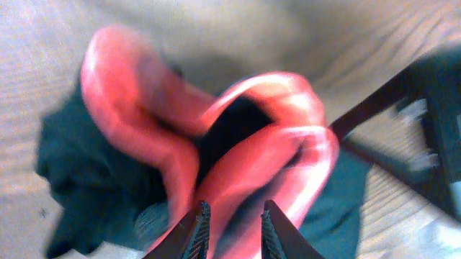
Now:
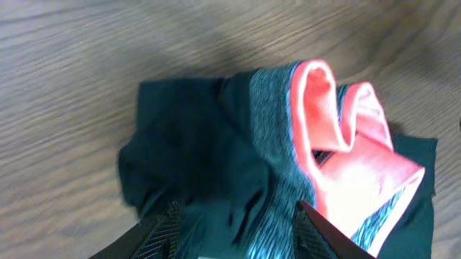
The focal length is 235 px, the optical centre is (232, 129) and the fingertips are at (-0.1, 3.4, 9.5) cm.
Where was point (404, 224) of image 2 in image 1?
[331, 229]
